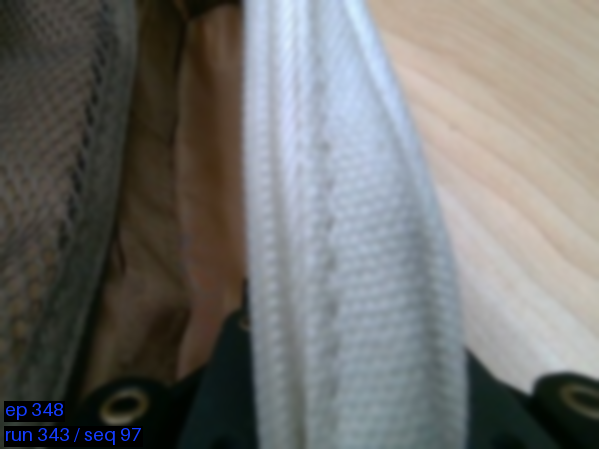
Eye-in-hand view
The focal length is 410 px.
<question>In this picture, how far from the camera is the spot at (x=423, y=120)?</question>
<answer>Roughly 19.1 cm from the viewpoint.</answer>
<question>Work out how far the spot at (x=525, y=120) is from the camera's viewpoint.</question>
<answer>Depth: 18.8 cm.</answer>
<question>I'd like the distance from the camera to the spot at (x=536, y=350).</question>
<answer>14.5 cm or so.</answer>
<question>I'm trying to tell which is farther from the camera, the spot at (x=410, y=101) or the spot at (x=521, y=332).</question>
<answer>The spot at (x=410, y=101).</answer>
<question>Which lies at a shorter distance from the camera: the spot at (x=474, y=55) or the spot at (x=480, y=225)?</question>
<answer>the spot at (x=480, y=225)</answer>
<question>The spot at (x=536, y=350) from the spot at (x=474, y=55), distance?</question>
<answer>Close to 14.2 cm.</answer>
